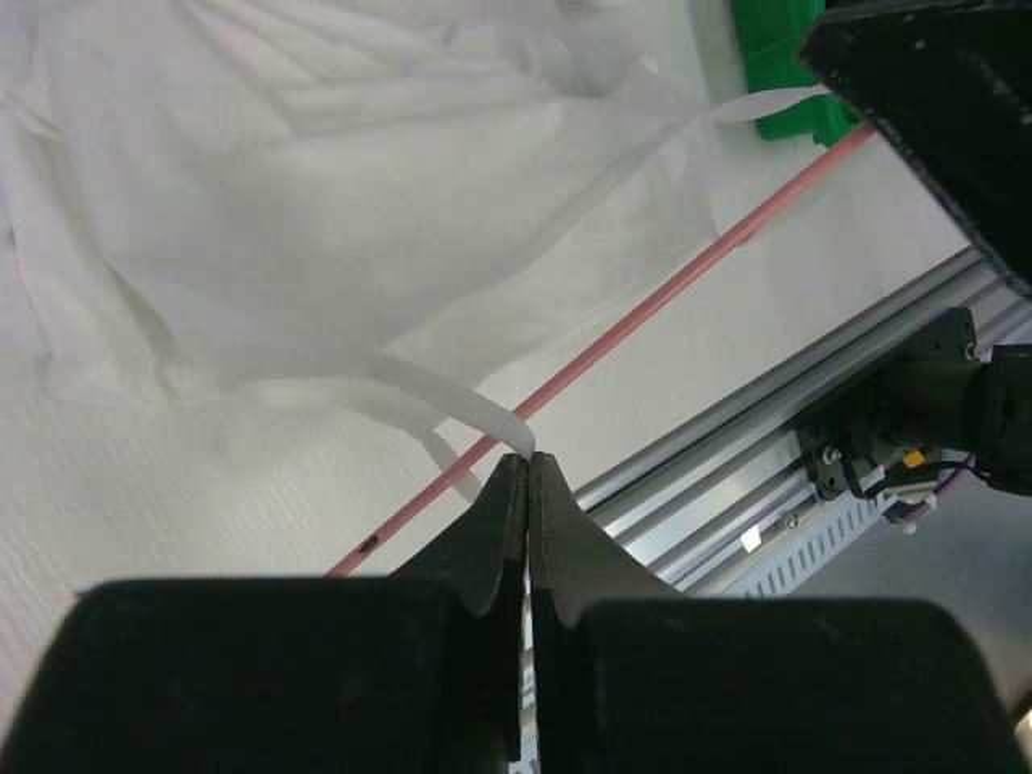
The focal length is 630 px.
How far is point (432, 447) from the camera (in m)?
0.313
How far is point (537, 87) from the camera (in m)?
0.318
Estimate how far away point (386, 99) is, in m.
0.284
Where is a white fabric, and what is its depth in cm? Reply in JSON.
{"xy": [357, 202], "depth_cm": 28.4}
